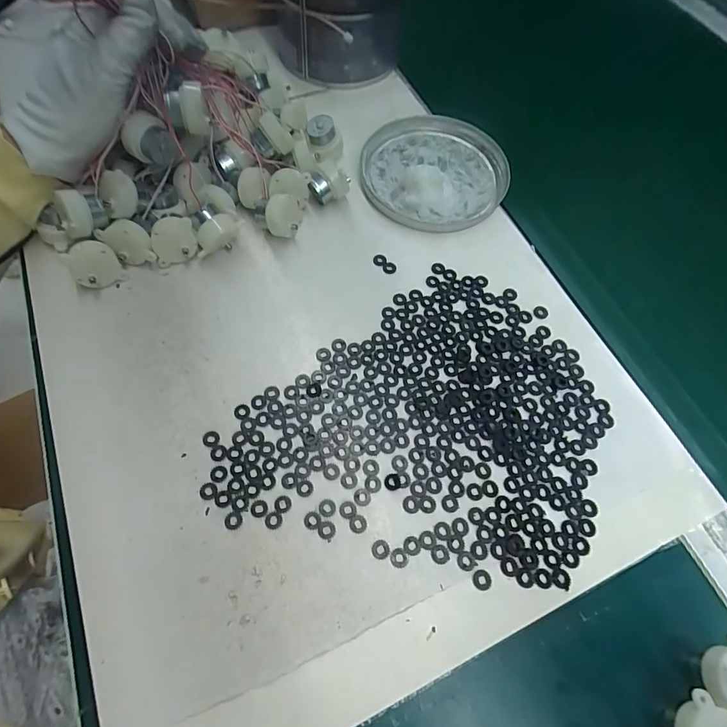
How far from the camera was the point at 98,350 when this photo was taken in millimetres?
271

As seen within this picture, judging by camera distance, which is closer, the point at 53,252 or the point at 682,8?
the point at 53,252

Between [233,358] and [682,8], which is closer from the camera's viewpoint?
[233,358]

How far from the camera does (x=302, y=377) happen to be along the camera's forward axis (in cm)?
28.2

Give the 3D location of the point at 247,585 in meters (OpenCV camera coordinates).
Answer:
(-0.067, 0.126, 0.229)

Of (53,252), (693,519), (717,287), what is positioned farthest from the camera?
(717,287)

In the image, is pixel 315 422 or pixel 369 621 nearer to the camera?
pixel 369 621

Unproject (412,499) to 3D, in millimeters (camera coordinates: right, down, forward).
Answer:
(30, 85, 258)

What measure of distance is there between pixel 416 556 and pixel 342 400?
10.6 cm

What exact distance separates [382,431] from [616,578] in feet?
0.527

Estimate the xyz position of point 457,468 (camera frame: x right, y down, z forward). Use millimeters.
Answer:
(60, 68, 268)

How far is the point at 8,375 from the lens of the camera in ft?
1.415

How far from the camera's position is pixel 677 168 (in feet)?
2.348

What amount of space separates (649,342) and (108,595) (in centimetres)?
101.1

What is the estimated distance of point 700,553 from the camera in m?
0.262

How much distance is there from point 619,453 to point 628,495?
2.7cm

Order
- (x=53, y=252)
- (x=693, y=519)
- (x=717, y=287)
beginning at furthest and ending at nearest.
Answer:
(x=717, y=287) > (x=53, y=252) > (x=693, y=519)

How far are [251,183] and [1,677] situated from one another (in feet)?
1.109

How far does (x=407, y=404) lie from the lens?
28.3cm

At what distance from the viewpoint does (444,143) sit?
389 millimetres

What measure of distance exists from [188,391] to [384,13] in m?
0.364

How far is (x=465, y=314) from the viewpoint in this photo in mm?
316

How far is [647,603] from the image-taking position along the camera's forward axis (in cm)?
24.9
